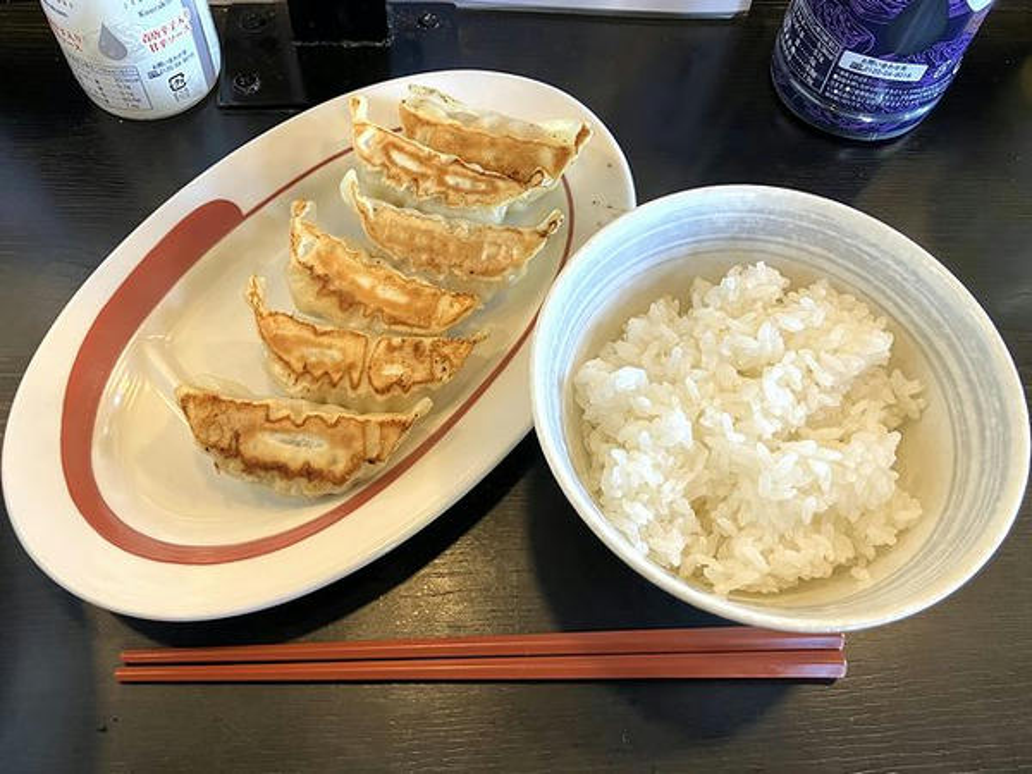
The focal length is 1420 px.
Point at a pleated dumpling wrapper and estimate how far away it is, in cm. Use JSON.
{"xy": [293, 439], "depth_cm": 45.8}
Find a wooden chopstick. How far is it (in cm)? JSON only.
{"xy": [508, 666], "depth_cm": 43.4}
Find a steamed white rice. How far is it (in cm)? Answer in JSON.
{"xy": [750, 432], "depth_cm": 41.2}
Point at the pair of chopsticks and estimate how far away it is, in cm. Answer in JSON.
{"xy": [513, 657], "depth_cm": 43.6}
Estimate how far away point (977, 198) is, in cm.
54.4
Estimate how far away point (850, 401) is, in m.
0.431
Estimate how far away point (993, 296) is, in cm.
51.6
